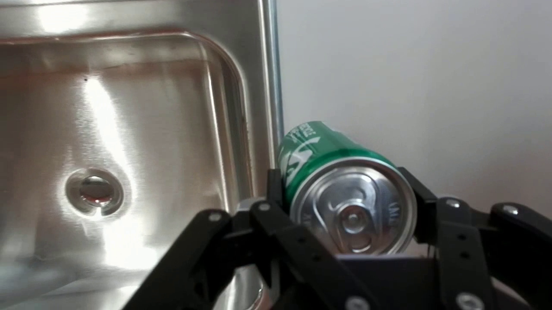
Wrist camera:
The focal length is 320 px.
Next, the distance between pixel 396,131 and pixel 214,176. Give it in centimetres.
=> 17.8 centimetres
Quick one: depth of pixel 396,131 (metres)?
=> 0.299 metres
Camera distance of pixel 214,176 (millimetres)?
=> 305 millimetres
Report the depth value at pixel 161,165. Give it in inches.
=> 11.9 inches
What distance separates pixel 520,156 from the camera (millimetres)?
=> 317 millimetres
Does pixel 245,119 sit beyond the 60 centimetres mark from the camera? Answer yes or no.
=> no
